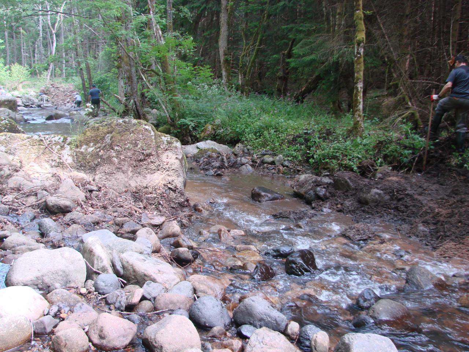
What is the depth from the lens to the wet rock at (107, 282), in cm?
336.1
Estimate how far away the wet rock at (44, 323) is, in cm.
267.0
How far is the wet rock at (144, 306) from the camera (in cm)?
316.6
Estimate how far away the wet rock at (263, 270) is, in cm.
425.8
